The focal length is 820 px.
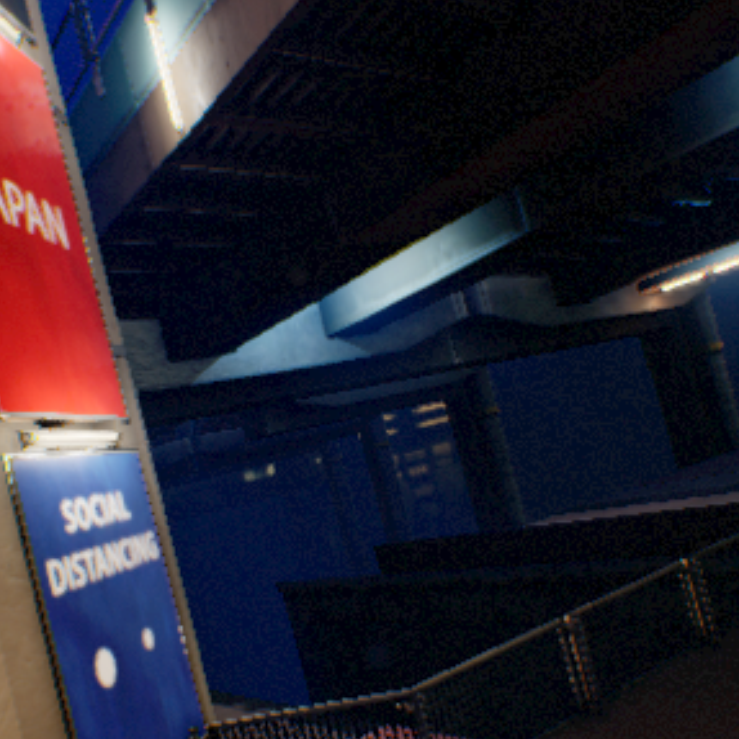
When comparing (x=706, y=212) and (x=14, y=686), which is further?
(x=706, y=212)

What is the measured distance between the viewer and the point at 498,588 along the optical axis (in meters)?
20.9

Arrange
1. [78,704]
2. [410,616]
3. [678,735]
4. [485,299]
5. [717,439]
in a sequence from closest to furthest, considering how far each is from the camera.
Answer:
[78,704]
[678,735]
[410,616]
[485,299]
[717,439]

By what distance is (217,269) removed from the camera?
20.0m

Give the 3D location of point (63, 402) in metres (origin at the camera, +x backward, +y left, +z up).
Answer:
(-8.06, 3.06, -0.36)

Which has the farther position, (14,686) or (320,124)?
(320,124)

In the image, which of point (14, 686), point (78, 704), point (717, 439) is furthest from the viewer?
point (717, 439)

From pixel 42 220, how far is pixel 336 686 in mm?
22750

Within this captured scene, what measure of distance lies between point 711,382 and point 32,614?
37.9 m

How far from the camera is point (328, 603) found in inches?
1072

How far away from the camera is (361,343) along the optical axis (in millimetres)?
26913

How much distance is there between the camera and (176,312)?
22032mm

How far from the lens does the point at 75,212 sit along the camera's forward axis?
31.8 feet

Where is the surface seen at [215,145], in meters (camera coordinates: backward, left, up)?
(-14.27, 2.66, 3.75)

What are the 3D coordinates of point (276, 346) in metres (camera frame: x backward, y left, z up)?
(-24.98, 2.86, 0.61)

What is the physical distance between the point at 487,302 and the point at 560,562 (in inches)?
526

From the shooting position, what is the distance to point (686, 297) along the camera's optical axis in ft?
126

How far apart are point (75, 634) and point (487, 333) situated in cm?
2673

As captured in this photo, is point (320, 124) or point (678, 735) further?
point (320, 124)

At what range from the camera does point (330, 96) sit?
44.2 ft

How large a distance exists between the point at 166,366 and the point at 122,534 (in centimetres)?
1462

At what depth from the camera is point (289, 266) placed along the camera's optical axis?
17544mm

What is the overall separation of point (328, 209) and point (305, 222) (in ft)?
2.72
